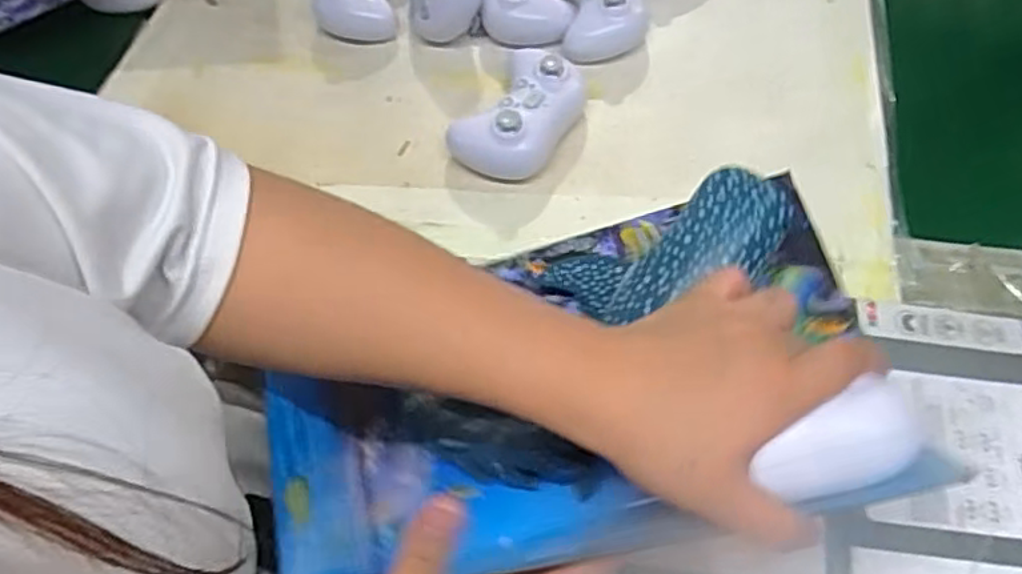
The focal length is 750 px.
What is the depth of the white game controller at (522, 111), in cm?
54.7
